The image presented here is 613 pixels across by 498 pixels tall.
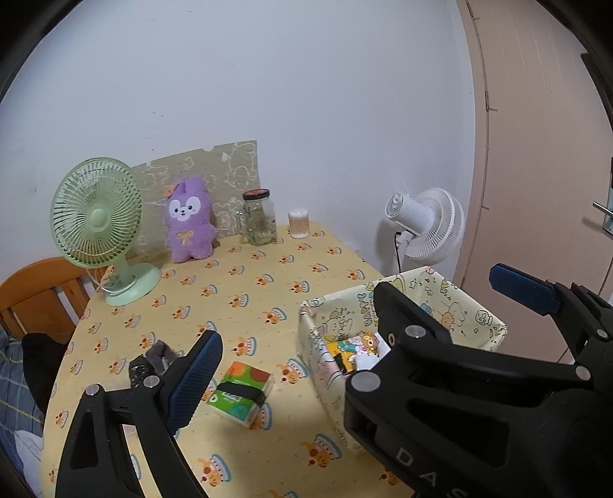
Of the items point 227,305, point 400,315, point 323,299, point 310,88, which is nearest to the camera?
point 400,315

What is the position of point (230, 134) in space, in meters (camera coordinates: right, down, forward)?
(-0.223, -0.377, 0.563)

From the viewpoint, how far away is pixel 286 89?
1.799ft

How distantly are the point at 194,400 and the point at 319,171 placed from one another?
74.2 cm

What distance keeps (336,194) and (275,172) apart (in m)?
0.227

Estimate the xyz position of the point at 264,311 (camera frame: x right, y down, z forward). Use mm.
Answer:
(-76, 75, 397)

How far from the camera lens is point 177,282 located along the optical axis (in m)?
0.489

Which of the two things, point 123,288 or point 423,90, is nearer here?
point 123,288

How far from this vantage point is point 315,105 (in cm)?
60.2

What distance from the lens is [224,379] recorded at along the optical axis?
0.255 metres

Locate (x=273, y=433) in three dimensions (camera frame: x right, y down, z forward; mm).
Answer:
(-39, 183, 214)

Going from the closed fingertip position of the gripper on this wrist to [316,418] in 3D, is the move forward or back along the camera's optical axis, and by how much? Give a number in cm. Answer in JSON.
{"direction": "forward", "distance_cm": 9.9}

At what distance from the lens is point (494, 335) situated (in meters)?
0.201

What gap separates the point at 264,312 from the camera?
39.4cm

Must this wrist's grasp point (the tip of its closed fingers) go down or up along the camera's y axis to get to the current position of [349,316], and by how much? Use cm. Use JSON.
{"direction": "down", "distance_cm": 2.5}

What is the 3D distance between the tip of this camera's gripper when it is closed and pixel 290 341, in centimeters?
22.0

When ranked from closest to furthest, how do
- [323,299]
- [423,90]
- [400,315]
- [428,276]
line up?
[400,315] → [323,299] → [428,276] → [423,90]

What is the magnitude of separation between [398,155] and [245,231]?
636 mm

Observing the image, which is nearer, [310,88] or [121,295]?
[121,295]

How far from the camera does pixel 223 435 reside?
207mm

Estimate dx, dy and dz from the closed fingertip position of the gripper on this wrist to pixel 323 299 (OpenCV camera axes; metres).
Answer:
(0.016, 0.000, 0.129)

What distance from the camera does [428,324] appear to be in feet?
0.240

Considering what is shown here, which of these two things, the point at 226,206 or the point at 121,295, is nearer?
the point at 121,295

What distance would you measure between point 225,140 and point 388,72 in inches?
24.94

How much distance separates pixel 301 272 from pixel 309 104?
51.9 cm

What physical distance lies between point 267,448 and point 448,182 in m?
1.198

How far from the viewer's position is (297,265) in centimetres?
52.5
